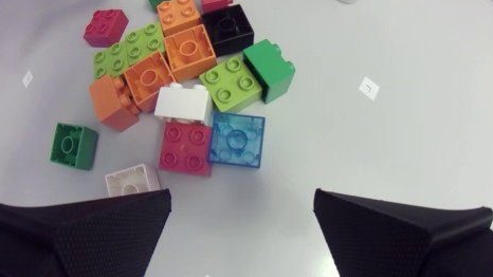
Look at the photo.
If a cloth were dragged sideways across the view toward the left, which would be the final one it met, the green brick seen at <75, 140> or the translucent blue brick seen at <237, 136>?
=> the green brick
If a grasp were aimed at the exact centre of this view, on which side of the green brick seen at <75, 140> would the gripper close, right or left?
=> right
